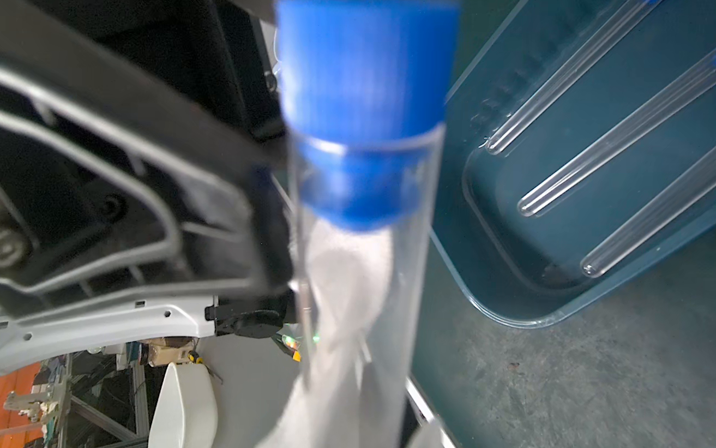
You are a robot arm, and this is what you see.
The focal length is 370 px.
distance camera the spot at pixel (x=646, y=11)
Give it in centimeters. 24.4
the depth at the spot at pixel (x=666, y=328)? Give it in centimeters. 23.6
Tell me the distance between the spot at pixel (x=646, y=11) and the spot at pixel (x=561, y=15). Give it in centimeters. 5.2
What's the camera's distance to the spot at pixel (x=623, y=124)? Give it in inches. 10.0
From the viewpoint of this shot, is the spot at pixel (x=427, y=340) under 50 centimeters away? yes
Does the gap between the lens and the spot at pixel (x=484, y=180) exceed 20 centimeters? yes
